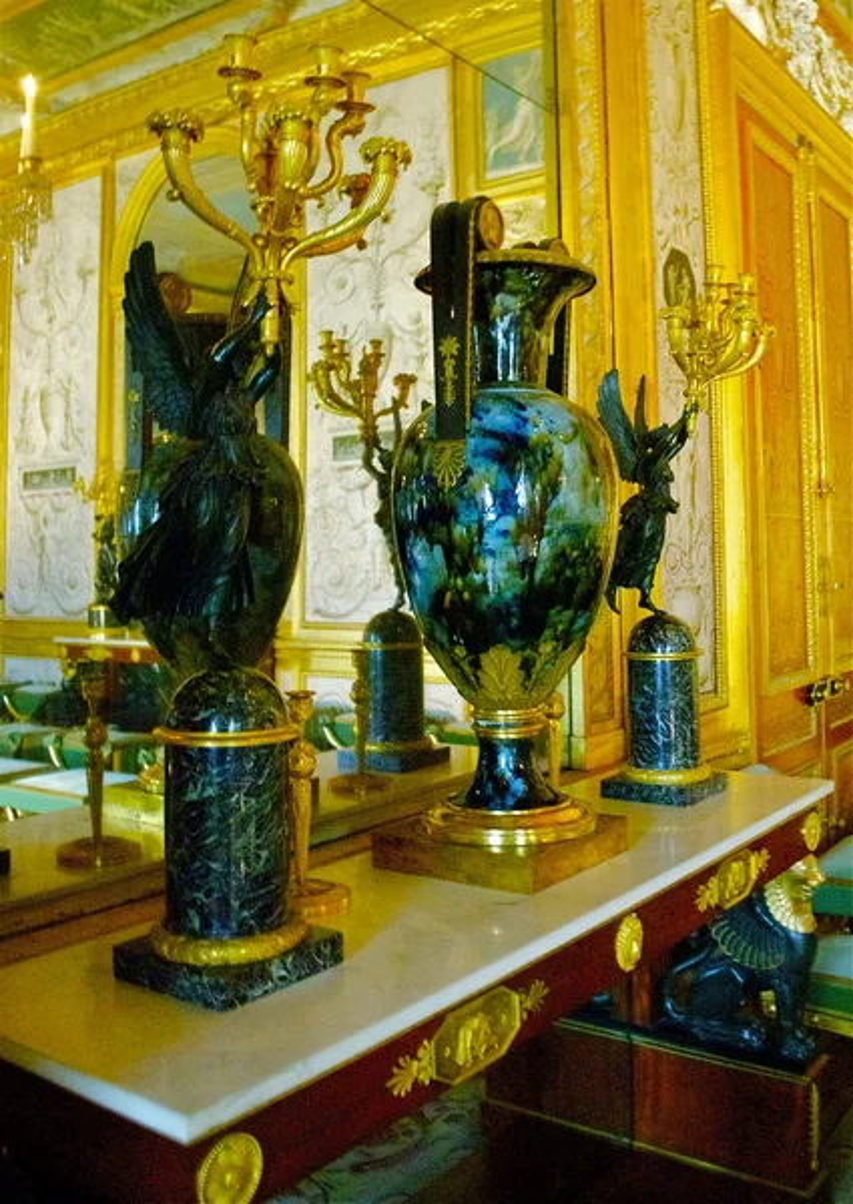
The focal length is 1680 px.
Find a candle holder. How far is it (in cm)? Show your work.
Position in the image: (643, 534)
Edges: (647, 799), (711, 265)
Size in pixels = √((711 − 647)² + (799 − 265)²) = 538 px
Physical size ≈ 85.9 cm
Depth = focal length × physical size ÷ size in pixels = 1680 × 85.9 ÷ 538 = 268.2 cm
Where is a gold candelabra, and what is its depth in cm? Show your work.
Position in the image: (290, 167)
Edges: (269, 352), (314, 47)
Size in pixels = √((314 − 269)² + (352 − 47)²) = 308 px
Physical size ≈ 34.7 cm
Depth = focal length × physical size ÷ size in pixels = 1680 × 34.7 ÷ 308 = 189.3 cm
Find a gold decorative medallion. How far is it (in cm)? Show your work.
Position in the image: (468, 1038)
Edges: (392, 1092), (544, 986)
Size in pixels = √((544 − 392)² + (1092 − 986)²) = 185 px
Physical size ≈ 19.8 cm
Depth = focal length × physical size ÷ size in pixels = 1680 × 19.8 ÷ 185 = 179.8 cm
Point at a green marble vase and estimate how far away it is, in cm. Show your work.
Position in the image: (510, 524)
Edges: (494, 813), (522, 247)
Size in pixels = √((522 − 494)² + (813 − 247)²) = 567 px
Physical size ≈ 72.7 cm
Depth = focal length × physical size ÷ size in pixels = 1680 × 72.7 ÷ 567 = 215.4 cm
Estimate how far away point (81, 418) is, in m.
2.058
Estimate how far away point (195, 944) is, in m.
1.704
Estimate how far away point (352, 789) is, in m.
2.523
